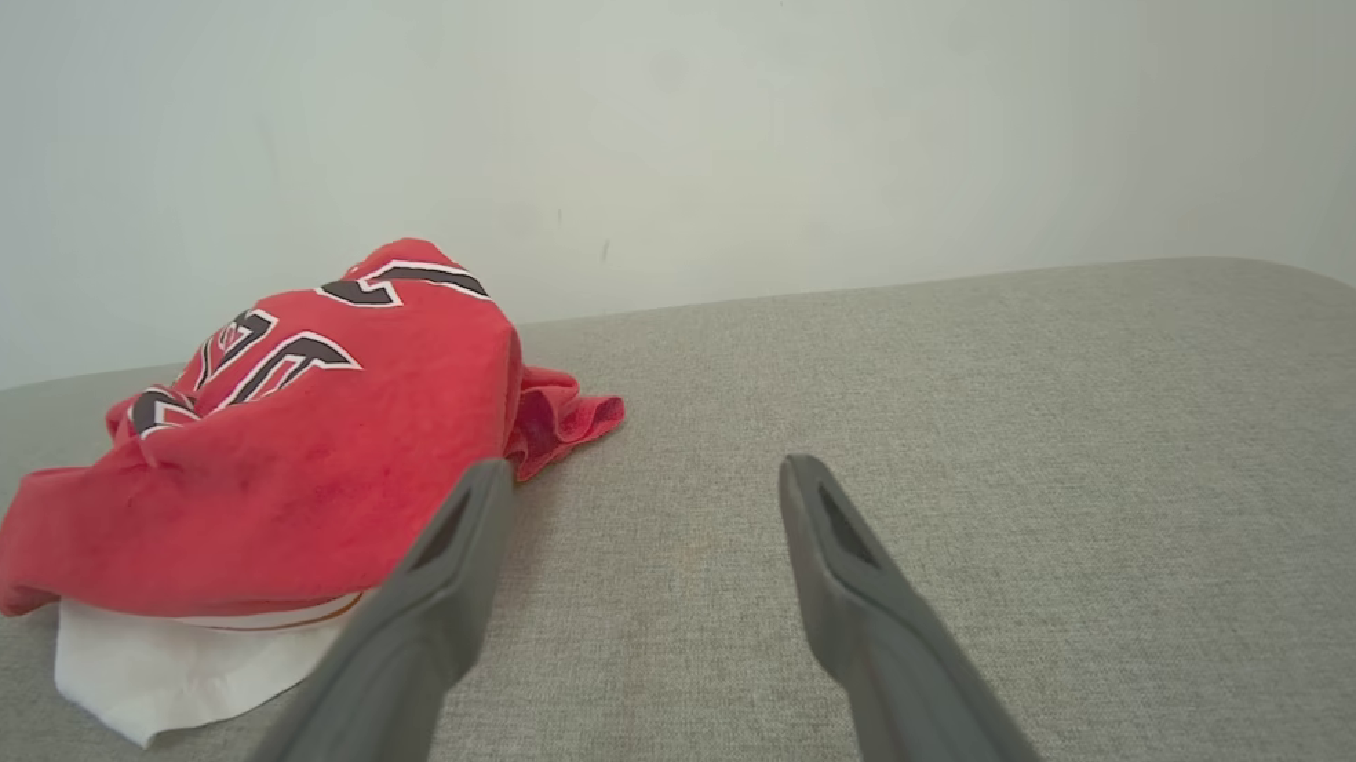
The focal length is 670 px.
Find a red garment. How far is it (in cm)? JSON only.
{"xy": [273, 478], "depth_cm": 17.9}
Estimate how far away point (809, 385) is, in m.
0.316
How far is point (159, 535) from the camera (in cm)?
19.0
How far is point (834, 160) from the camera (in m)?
0.538
